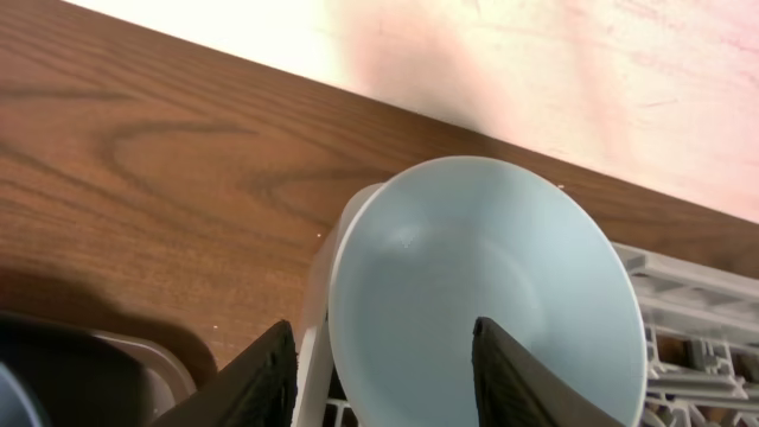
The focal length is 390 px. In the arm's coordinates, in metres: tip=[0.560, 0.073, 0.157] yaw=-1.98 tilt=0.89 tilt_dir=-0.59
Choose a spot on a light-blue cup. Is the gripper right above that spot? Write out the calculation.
Light-blue cup: pixel (472, 243)
Where the gripper would land: (337, 367)
Offset right in the picture: about 0.057 m
Offset up in the picture: about 0.053 m
Picture right, in the arm's axes = (cos(yaw), sin(yaw)) = (cos(-1.98), sin(-1.98)) = (-0.398, -0.917)
Picture up, in the arm's axes = (-sin(yaw), cos(yaw)) = (0.917, -0.398)
Move = offset right * picture right + offset up * picture up = 0.057 * (-0.398, -0.917) + 0.053 * (0.917, -0.398) = (0.026, -0.073) m
Goal = tip + move = (0.560, 0.073) + (0.026, -0.073) = (0.586, 0.000) m
Distance to move = sqrt(0.026^2 + (-0.073)^2) = 0.077 m
Lined up (within 0.02 m)? 0.077 >= 0.02, so no
